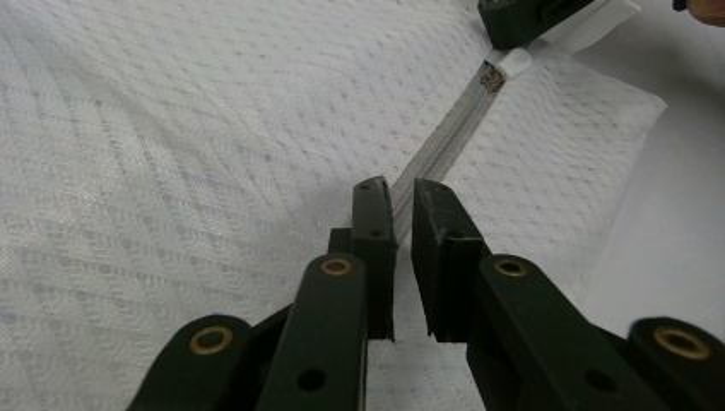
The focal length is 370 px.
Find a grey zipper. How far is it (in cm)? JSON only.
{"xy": [431, 163], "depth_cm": 12.3}
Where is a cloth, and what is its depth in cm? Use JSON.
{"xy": [202, 115], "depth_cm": 10.7}
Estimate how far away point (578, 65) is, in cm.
16.8
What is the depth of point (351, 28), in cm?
13.9
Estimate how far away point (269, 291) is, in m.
0.10
